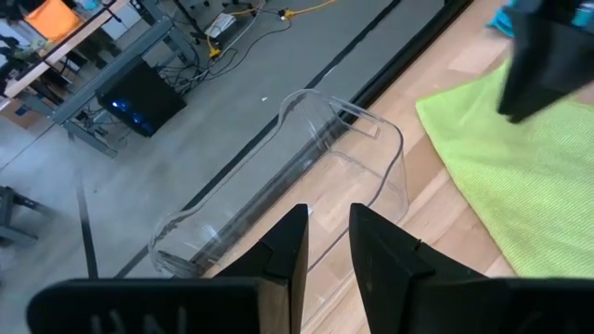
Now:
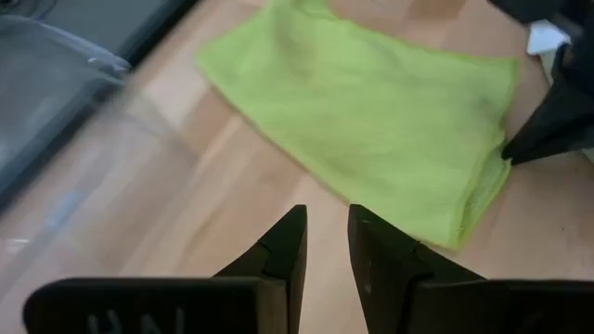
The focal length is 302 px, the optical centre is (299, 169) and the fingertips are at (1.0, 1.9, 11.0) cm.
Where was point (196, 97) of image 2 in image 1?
[413, 140]
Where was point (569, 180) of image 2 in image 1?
out of view
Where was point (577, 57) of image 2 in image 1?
out of view
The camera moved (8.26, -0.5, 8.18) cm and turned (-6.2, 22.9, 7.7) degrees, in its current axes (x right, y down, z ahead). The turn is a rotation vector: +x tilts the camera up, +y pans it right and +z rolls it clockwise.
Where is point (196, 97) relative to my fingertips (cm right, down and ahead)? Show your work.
Match in image 1: (413, 140)
Lens distortion: small
Without the rotation = (413, 140) rotated by (6.2, -22.9, -7.7) degrees = (282, 103)
Disparity in x = 282 − 196 = 86 px
Pixels from centre = 282 − 299 = -17 px
Depth = (focal length × move right − pixels from centre × move ahead) / disparity = (302 × 8.26 − (-17) × 8.18) / 86 = (2494.52 − (-139.06)) / 86 = 2633.58 / 86 = 30.6 cm
Right of the camera = (x − centre x) × depth / focal length = (196 − 299) × 30.6 / 302 = -10.4 cm
Down from the camera = (y − centre y) × depth / focal length = (97 − 169) × 30.6 / 302 = -7.3 cm
From the fingertips = (right, down, depth) − fingertips = (-10.4, -7.3, 30.6) − (1.0, 1.9, 11.0) = (-11.4, -9.2, 19.6) cm
Between the fingers? no
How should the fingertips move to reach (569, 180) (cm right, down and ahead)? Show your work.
Match in image 1: out of view, so can't triangulate
Depth by eye ≈ 21.2 cm
Right of the camera ≈ 19.2 cm
Down from the camera ≈ 0.8 cm
From the fingertips = (right, down, depth) − fingertips = (19.2, 0.8, 21.2) − (1.0, 1.9, 11.0) = (18.2, -1.1, 10.2) cm
Between the fingers? no
